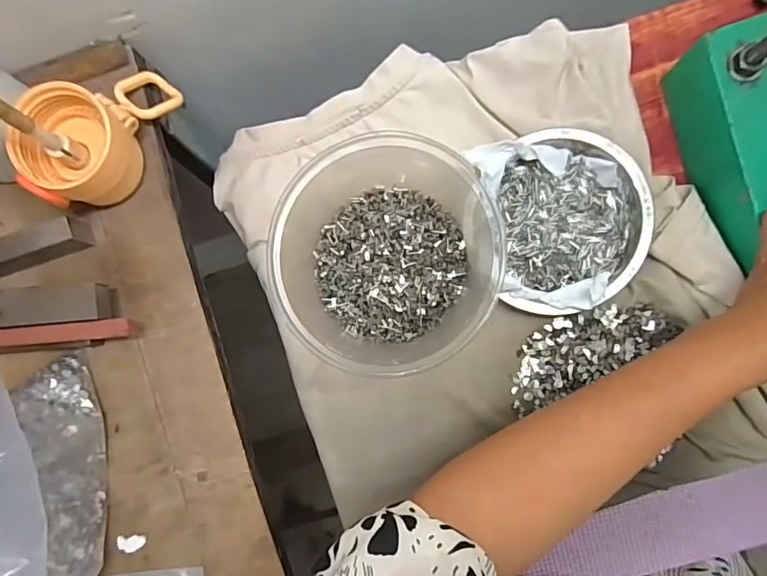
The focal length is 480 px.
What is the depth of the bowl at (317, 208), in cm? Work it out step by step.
Endpoints: (387, 132), (387, 376)
Actual span ~ 16.1 cm
Apparent span = 376 - 132 = 244 px
Distance = focal length * actual span / apparent span = 480 * 16.1 / 244 = 31.7 cm
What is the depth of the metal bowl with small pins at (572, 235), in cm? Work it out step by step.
Endpoints: (549, 129), (591, 310)
Actual span ~ 12.9 cm
Apparent span = sqrt((591 - 549)**2 + (310 - 129)**2) = 186 px
Distance = focal length * actual span / apparent span = 480 * 12.9 / 186 = 33.3 cm
